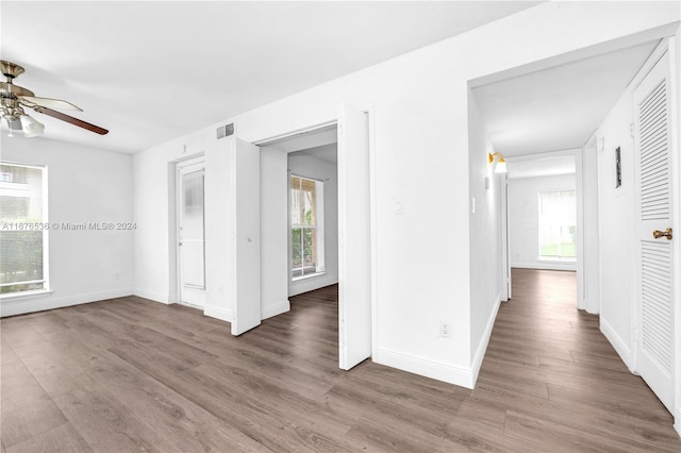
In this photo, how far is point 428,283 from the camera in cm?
229

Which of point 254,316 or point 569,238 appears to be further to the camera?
point 569,238

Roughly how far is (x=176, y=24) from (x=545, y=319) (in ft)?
15.8

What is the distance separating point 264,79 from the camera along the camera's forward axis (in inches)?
111

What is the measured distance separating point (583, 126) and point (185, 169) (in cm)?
550

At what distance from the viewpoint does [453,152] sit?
2168mm

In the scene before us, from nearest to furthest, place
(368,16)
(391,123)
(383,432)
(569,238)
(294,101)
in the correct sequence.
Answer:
(383,432) < (368,16) < (391,123) < (294,101) < (569,238)

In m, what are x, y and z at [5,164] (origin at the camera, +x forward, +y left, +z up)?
(4.22, 4.82, 0.90)

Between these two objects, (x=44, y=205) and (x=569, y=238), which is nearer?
(x=44, y=205)

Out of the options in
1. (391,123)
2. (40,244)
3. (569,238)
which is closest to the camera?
(391,123)

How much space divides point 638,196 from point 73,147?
23.5 ft

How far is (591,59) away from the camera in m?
2.12

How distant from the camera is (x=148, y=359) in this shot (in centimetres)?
265

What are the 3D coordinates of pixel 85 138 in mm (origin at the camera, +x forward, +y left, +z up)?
(4531, 3942, 1358)

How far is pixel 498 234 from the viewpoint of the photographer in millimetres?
4445

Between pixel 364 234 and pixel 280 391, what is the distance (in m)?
1.37

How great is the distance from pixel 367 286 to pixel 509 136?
9.63 ft

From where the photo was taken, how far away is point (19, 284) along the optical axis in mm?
4316

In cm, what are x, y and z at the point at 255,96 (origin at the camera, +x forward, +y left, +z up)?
(316, 91, 141)

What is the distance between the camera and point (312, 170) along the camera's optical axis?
559 centimetres

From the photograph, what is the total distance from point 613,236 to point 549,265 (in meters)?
6.47

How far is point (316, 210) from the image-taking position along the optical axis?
5777 millimetres
